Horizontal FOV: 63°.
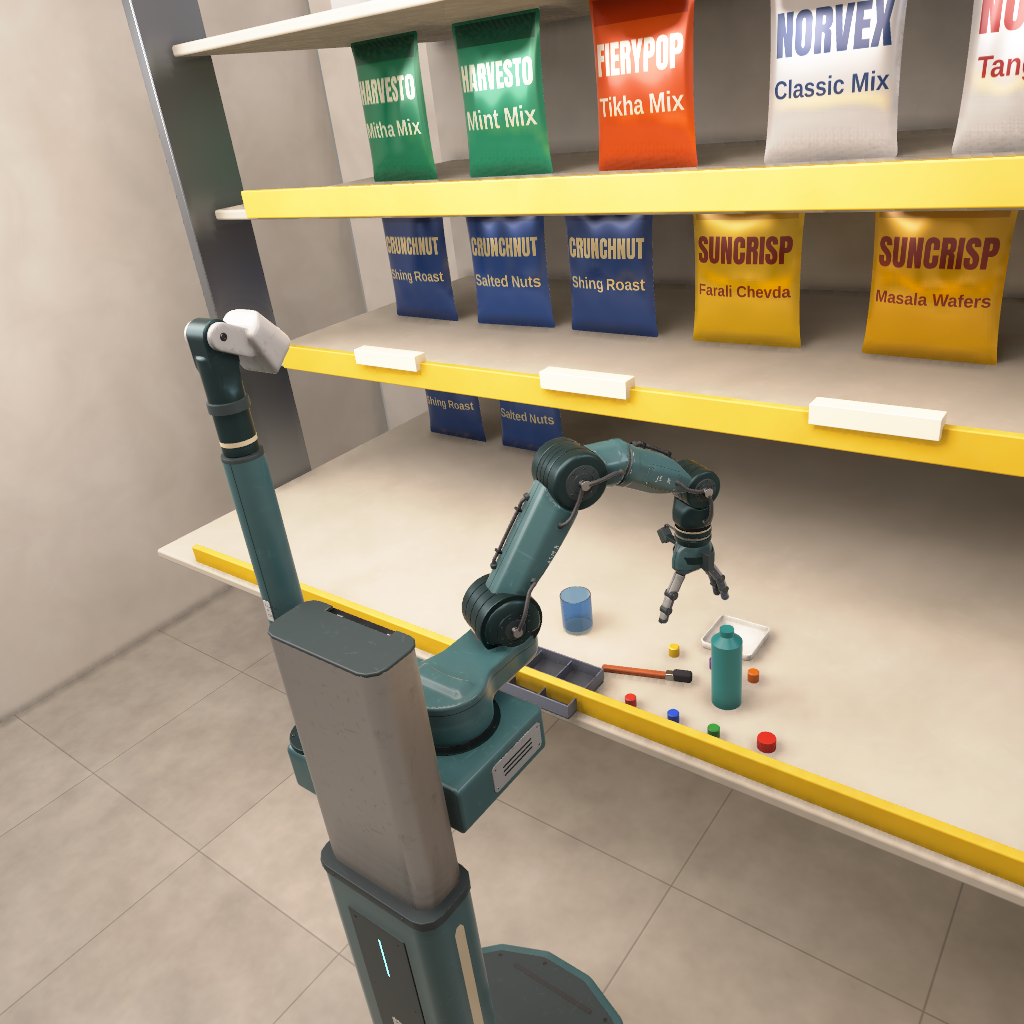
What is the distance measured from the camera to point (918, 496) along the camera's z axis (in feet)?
7.207

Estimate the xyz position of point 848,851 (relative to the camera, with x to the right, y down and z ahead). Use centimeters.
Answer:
(87.5, 88.3, 216.4)

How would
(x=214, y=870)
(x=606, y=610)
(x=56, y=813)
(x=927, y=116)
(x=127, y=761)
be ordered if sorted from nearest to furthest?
(x=606, y=610)
(x=927, y=116)
(x=214, y=870)
(x=56, y=813)
(x=127, y=761)

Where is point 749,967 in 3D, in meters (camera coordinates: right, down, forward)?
(0.547, 1.050, 1.919)

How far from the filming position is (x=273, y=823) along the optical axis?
247.1cm

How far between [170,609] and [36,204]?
1626 mm

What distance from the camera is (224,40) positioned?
2.049 metres

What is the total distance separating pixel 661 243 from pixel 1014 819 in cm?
198.7

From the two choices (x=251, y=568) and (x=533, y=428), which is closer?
(x=251, y=568)

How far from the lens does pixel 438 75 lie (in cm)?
294.4

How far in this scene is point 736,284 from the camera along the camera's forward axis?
2001mm

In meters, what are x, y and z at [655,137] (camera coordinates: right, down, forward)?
(0.340, -0.888, 1.974)

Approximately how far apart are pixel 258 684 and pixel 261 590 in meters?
2.151

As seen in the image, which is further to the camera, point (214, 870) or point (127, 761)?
point (127, 761)

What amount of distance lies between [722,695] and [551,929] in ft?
2.992

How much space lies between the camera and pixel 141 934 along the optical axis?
2.181 m

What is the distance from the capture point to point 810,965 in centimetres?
190.7

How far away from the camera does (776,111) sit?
70.61 inches

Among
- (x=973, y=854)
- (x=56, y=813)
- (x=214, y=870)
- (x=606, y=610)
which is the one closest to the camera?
(x=973, y=854)

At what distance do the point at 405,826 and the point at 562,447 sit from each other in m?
0.551

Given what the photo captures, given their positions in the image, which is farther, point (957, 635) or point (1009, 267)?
point (1009, 267)

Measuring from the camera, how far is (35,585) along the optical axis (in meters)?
3.057

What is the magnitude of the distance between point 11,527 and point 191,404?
0.822m
